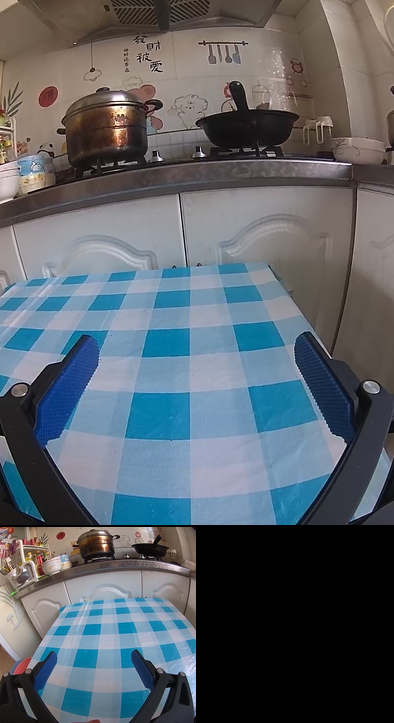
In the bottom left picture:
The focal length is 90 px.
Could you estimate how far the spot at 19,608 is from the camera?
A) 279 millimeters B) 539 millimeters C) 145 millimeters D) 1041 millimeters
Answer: B
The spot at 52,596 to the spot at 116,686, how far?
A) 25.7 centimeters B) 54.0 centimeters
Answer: B
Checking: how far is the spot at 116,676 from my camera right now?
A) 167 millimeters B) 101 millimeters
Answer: A
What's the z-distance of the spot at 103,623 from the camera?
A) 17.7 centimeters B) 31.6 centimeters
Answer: B
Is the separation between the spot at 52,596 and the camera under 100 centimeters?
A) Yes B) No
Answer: A
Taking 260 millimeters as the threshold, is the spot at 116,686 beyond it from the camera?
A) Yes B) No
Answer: B
